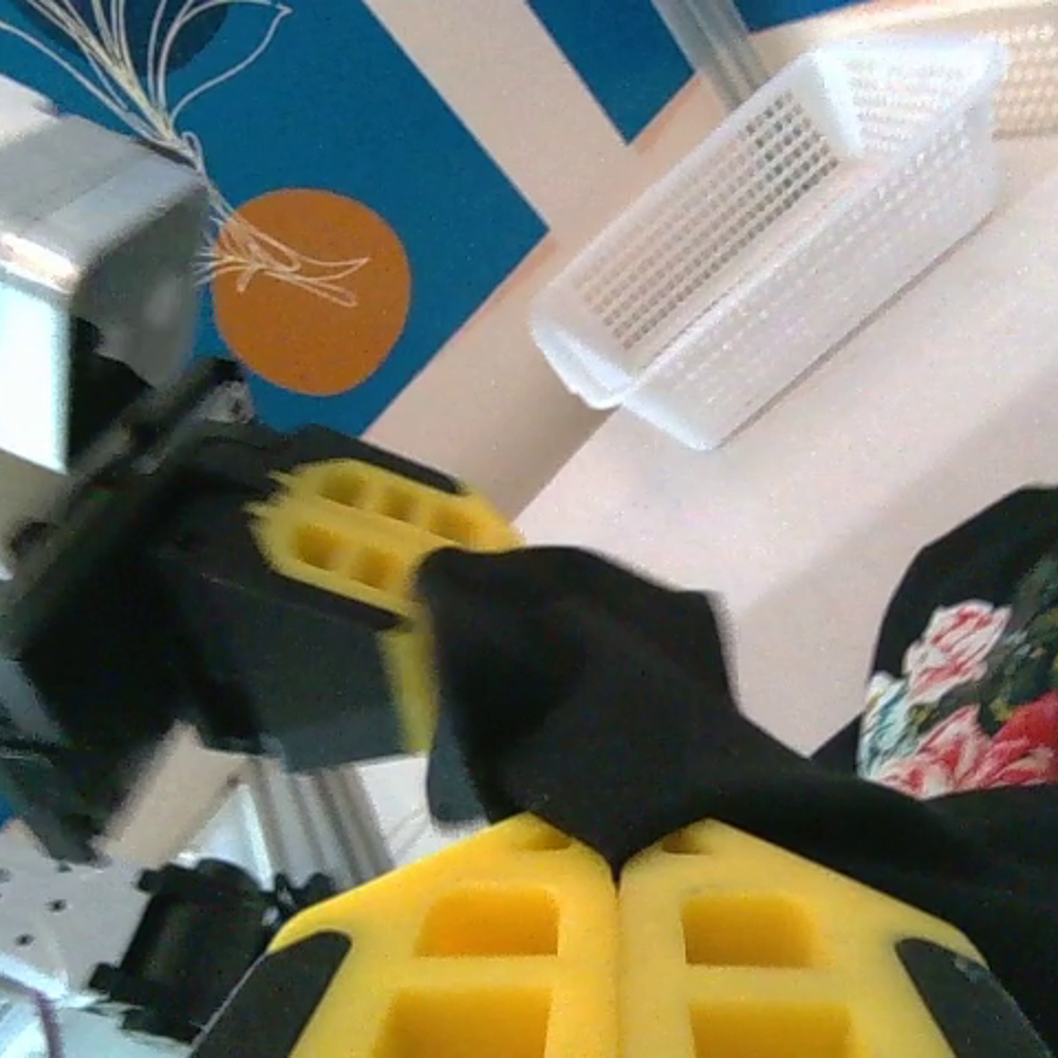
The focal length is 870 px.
Is the white plastic box at (x=770, y=221)'s width under 20 inches? (yes/no) Answer: Yes.
What depth does the camera see the white plastic box at (x=770, y=221) at? Answer: 30.4 inches.
